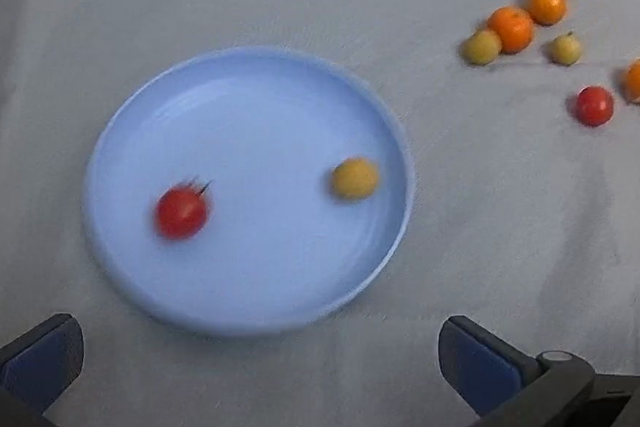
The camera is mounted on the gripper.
<question>With x increasing rightward in the image, would sorting the list [the red tomato near (179, 212), the yellow fruit near (354, 179)] by descending x leave it unchanged?
a) no b) yes</question>
<answer>a)</answer>
<question>To put a marker next to the yellow fruit near (354, 179) on the side farthest from the red tomato near (179, 212), should it go on the right or left of the yellow fruit near (354, 179) in the photo?
a) right b) left</question>
<answer>a)</answer>
